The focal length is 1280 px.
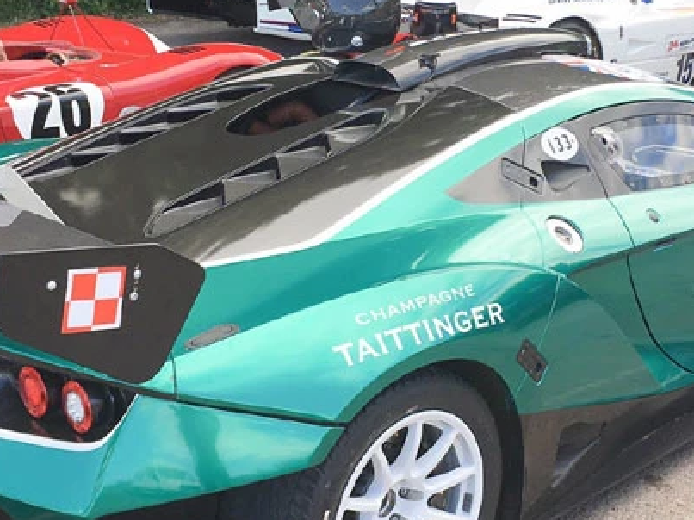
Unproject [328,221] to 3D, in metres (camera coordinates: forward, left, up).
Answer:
(3.04, 0.04, 0.09)

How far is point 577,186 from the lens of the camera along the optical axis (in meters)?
3.54

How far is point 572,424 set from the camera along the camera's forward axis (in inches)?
133

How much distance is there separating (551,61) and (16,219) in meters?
2.07

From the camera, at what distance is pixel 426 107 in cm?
361

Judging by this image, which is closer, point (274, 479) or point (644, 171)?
point (274, 479)

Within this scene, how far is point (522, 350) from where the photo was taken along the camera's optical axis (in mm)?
3171

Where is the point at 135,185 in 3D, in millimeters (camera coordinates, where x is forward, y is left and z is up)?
(3484, 569, 202)

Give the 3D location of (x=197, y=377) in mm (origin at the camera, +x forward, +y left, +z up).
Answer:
(2650, 307, -243)

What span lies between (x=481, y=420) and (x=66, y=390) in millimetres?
1029

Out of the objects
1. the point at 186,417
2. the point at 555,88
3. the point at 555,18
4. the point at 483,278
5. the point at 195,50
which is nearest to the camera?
the point at 186,417

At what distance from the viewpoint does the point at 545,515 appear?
3.37 meters

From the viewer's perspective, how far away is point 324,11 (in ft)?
15.1

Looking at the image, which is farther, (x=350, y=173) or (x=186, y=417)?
(x=350, y=173)

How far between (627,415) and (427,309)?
0.93 meters

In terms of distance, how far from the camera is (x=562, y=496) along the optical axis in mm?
3419

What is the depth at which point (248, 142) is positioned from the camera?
3629 mm

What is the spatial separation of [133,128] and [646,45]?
6439 mm

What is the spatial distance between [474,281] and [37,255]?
1.16 meters

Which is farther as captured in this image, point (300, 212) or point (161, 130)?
point (161, 130)

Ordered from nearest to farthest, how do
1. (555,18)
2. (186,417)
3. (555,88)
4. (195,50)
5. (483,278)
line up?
(186,417)
(483,278)
(555,88)
(195,50)
(555,18)

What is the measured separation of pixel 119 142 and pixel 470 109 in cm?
111

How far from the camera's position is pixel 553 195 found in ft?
11.4
